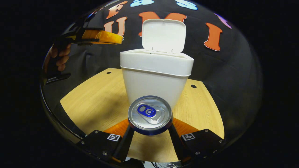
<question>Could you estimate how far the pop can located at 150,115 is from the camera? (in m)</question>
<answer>Maybe 0.10 m.</answer>
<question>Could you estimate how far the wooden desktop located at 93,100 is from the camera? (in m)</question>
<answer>Maybe 0.37 m.</answer>
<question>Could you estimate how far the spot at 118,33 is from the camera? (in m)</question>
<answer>Maybe 0.48 m.</answer>
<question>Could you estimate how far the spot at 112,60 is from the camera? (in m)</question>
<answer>Maybe 0.75 m.</answer>
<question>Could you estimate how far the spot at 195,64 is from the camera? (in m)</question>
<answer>Maybe 0.53 m.</answer>
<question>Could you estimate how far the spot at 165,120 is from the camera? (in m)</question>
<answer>Maybe 0.09 m.</answer>
